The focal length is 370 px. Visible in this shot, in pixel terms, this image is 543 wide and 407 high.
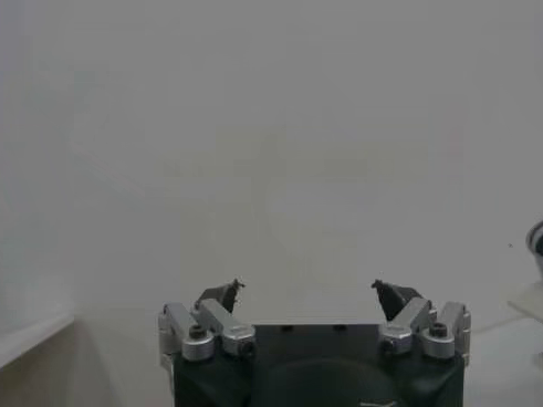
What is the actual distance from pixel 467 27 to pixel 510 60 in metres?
0.091

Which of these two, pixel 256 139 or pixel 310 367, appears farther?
pixel 256 139

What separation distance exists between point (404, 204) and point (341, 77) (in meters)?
0.236

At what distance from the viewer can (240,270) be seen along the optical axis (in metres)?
0.635

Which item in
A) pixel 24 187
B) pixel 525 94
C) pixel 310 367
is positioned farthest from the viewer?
pixel 24 187

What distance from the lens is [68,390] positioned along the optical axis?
0.675 metres

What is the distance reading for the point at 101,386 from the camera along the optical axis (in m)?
0.671

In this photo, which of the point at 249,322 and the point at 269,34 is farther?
the point at 249,322

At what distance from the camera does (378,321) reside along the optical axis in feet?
2.086

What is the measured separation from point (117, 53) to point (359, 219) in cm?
48.6

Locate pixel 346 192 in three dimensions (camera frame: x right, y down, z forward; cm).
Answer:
(12.8, -1.8, 61.3)

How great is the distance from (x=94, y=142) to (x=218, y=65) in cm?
24.3

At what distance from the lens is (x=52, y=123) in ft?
2.035

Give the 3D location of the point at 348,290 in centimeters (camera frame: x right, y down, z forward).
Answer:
(13.6, 15.2, 63.2)

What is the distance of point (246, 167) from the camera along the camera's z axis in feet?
2.018

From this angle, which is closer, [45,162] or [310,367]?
[310,367]

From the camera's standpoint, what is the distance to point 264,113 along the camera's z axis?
1.983ft

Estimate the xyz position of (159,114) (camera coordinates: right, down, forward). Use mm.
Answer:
(-185, -147, 612)

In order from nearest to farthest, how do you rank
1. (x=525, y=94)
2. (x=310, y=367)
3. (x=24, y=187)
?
(x=310, y=367) → (x=525, y=94) → (x=24, y=187)

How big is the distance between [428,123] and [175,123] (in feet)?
1.386

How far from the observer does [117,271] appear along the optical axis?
2.113 ft

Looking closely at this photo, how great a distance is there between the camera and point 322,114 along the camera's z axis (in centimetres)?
60.1

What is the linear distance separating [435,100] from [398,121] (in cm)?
6.9
